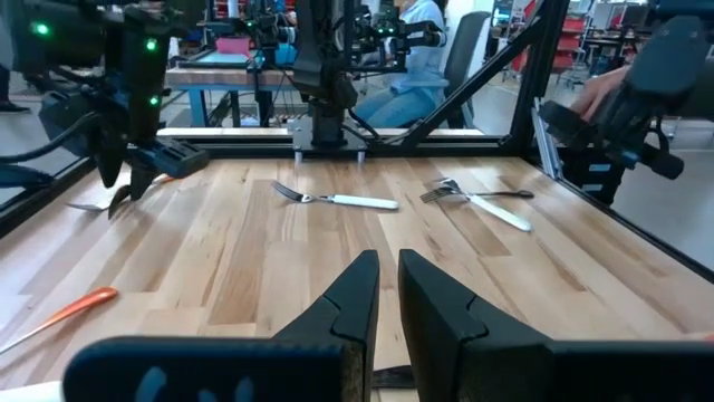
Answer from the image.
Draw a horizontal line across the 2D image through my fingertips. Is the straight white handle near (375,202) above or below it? Above
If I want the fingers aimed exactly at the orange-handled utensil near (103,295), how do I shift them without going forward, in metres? 0.229 to the left and 0.122 down
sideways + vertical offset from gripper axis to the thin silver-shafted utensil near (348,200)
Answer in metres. 0.026 to the left and 0.106 down
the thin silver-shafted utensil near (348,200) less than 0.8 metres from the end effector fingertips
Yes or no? Yes
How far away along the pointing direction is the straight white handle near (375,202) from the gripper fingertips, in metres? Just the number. 0.357
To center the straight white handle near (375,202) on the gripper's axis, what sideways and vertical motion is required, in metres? 0.010 to the right and 0.107 down
